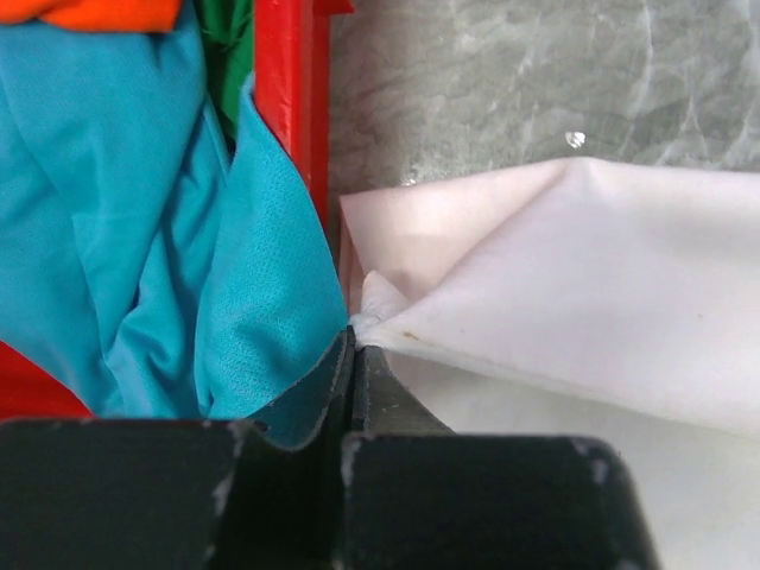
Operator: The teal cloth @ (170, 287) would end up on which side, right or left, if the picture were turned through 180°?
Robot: Right.
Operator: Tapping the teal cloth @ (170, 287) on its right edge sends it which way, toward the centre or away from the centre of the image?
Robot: Away from the centre.
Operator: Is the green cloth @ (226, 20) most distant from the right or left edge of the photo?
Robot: Right.
